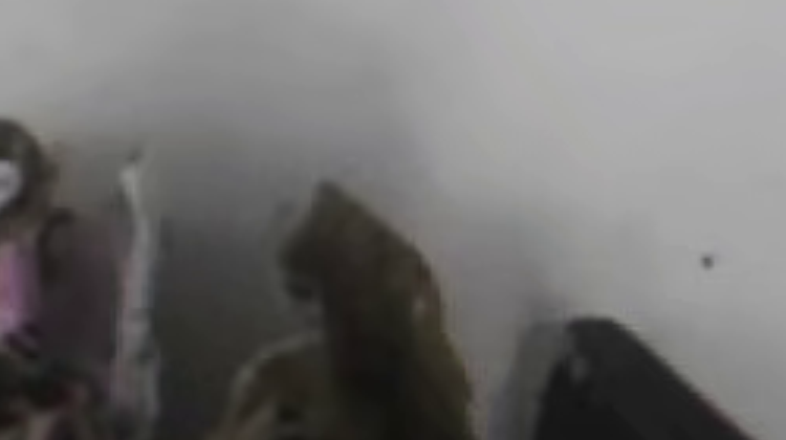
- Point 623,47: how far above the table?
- 0 mm
